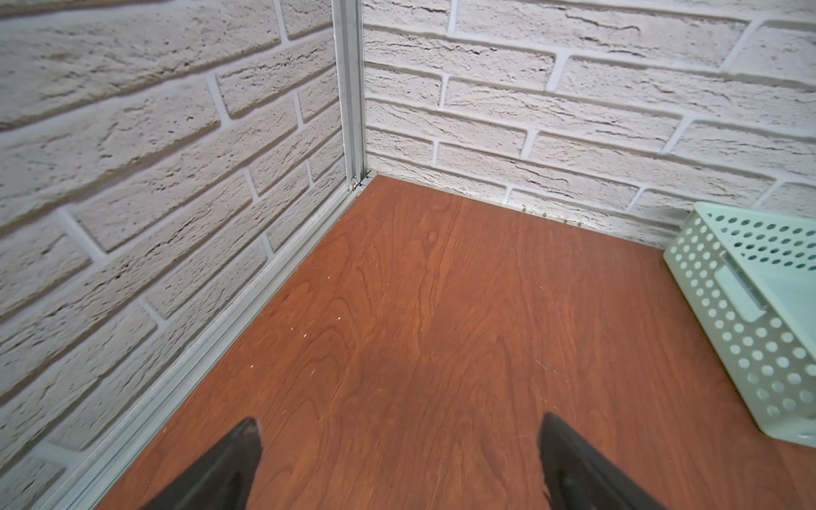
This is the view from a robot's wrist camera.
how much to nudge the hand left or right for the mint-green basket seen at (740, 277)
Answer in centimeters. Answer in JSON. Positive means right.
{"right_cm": 35.6}

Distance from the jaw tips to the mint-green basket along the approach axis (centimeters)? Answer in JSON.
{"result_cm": 19.8}

